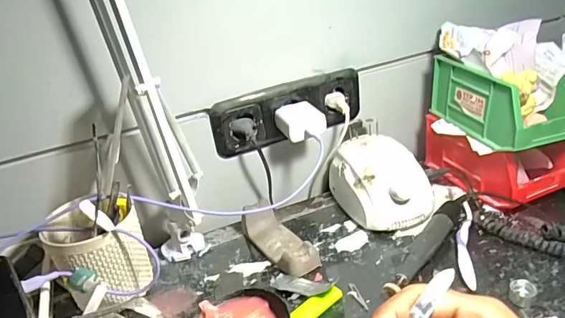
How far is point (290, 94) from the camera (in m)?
0.588
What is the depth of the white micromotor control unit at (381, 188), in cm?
60.1
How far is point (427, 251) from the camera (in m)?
0.505
